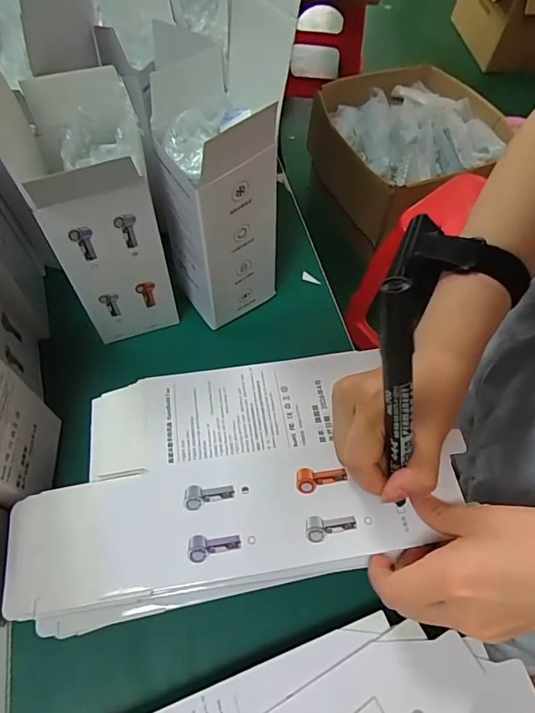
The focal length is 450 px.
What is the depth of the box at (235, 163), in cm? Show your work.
Endpoints: (213, 44), (213, 330)
Actual size ≈ 22.8 cm
Size in the image = 330 - 44 = 286 px
Depth = focal length · actual size / size in the image = 450 · 22.8 / 286 = 35.9 cm
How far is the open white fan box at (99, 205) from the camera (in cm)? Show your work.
Endpoints: (60, 73), (117, 342)
Actual size ≈ 20.9 cm
Size in the image = √((117 - 60)² + (342 - 73)²) = 275 px
Depth = focal length · actual size / size in the image = 450 · 20.9 / 275 = 34.2 cm
